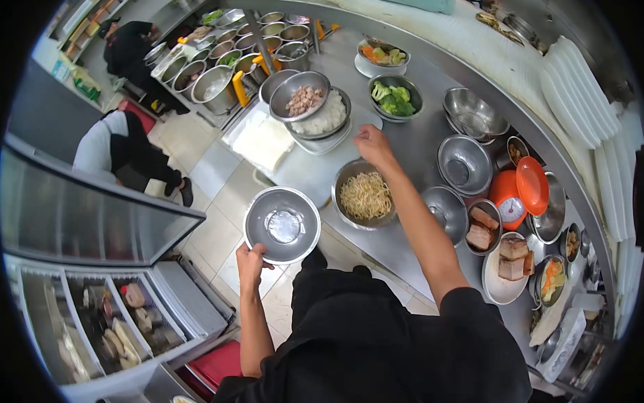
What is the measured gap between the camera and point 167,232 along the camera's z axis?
3.452 feet

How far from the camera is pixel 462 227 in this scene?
420 millimetres

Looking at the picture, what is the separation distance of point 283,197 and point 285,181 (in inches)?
3.19

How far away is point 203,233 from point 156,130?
1.287m

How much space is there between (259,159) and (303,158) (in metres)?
0.129

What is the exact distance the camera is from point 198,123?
5.141 ft

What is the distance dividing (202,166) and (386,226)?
1.528 meters

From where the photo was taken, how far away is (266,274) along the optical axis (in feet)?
4.375

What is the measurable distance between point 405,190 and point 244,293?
1.218 ft

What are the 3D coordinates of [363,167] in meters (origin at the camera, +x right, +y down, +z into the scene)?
(0.109, -0.091, 0.554)

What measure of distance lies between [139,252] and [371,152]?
4.835 feet

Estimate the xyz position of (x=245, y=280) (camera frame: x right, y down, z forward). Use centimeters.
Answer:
(-15.8, 16.3, 39.8)

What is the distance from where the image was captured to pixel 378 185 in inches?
20.93

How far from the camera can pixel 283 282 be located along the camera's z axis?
4.258ft

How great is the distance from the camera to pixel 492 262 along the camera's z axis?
1.520 ft

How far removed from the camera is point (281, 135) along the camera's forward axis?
1.944 feet

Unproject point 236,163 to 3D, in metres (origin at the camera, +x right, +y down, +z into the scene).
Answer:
(-0.669, -0.297, 1.561)

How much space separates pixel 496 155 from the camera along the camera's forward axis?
0.517 m
